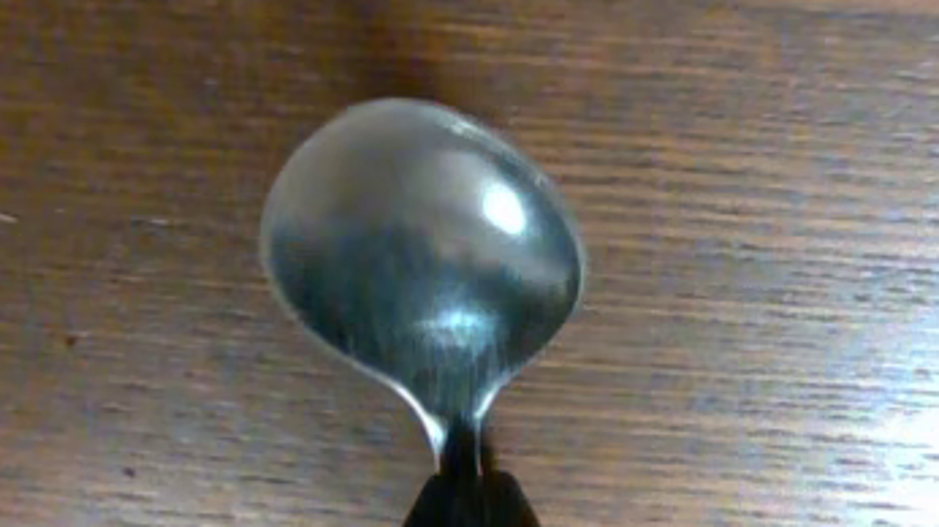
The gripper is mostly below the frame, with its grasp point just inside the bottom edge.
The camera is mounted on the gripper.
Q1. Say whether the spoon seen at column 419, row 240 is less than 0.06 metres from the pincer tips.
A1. yes

